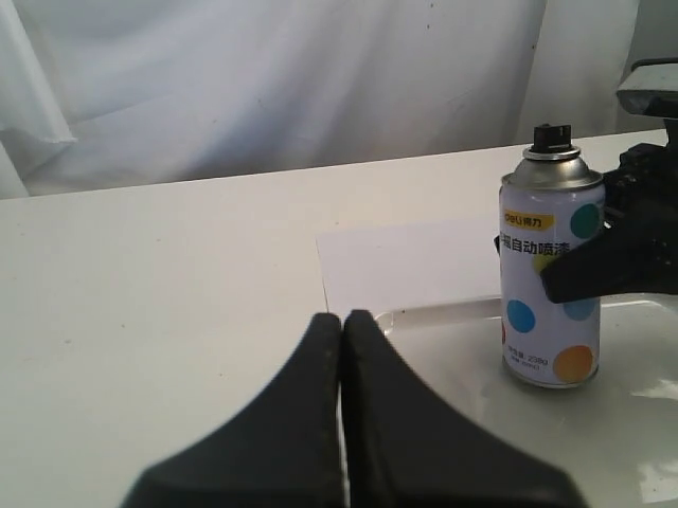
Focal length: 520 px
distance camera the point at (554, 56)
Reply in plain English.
From the lens, the point at (554, 56) is about 33.6 inches away.
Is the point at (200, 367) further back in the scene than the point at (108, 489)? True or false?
True.
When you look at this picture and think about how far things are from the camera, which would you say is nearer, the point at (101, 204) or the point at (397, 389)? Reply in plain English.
Of the point at (397, 389) and the point at (101, 204), the one nearer the lens is the point at (397, 389).
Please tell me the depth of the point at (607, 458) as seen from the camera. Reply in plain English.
The camera's distance to the point at (607, 458) comes out to 12.2 inches.
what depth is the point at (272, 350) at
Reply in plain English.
The camera depth at the point at (272, 350) is 16.0 inches.
